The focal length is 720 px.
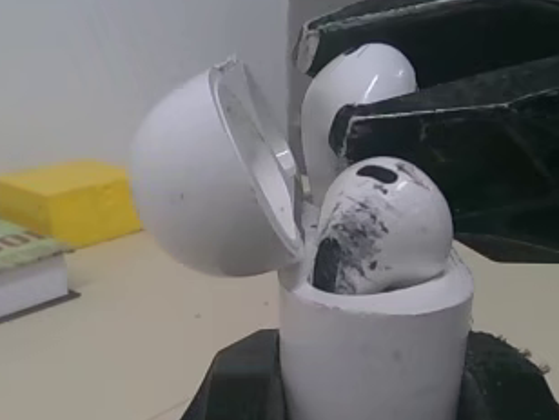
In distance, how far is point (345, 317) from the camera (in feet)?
0.22

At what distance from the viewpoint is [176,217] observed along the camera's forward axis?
0.07 meters

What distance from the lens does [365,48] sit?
3.77 inches

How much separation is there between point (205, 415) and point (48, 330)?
39.2 cm

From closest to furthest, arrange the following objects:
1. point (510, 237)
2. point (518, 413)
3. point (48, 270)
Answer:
point (518, 413)
point (510, 237)
point (48, 270)

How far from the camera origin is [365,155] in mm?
84

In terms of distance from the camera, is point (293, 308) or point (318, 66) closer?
point (293, 308)

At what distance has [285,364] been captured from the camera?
0.238ft

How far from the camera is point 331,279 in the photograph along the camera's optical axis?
0.07m

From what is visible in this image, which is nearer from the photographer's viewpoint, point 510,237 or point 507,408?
point 507,408

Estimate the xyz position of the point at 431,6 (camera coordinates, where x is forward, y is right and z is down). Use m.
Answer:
(0.106, 0.022, -0.029)

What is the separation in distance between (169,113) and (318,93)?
0.100 feet

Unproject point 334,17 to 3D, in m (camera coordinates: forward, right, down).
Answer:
(0.107, 0.008, -0.028)

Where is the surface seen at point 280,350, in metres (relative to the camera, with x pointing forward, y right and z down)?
(0.076, 0.000, 0.015)

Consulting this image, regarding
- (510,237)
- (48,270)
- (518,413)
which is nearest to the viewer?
(518,413)

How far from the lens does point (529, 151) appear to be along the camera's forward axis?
0.08 metres

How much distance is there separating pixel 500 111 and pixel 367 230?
23 mm

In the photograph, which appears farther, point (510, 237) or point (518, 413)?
point (510, 237)

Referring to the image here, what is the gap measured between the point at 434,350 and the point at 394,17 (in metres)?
0.06

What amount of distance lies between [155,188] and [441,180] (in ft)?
0.12

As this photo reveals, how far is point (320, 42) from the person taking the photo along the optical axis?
105mm

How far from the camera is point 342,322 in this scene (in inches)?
2.65

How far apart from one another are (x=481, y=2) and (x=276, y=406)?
0.224ft
